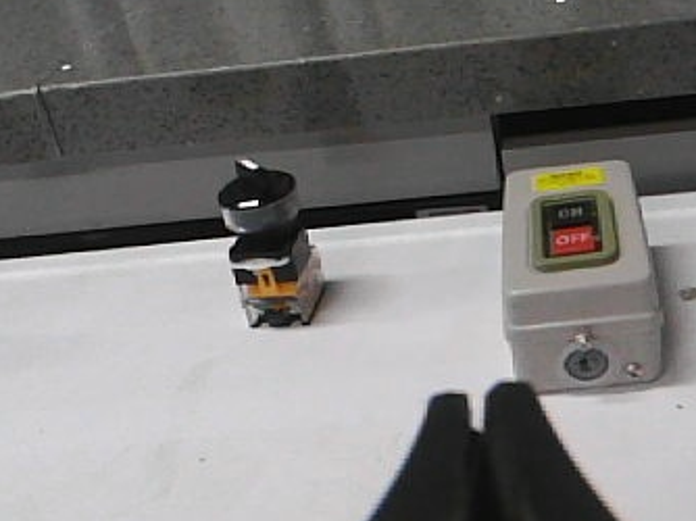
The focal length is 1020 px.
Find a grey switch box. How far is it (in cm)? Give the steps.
Pixel: (584, 319)
Opposite edges: (503, 285), (652, 270)
Apparent span = √((652 - 503)² + (285 - 270)²) = 150 px
Physical span ≈ 5.5 cm
Depth = focal length × physical span / apparent span = 1020 × 5.5 / 150 = 37.4 cm
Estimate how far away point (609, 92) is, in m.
0.492
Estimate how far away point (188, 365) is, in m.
0.449
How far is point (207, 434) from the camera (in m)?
0.407
